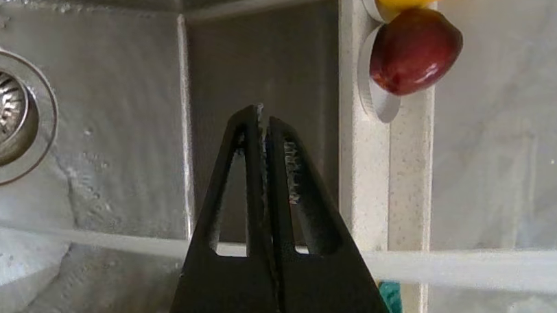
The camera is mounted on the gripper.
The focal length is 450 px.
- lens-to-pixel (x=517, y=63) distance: 50 cm
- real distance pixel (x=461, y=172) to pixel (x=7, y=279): 50 cm
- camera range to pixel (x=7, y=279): 40 cm
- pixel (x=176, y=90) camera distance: 57 cm
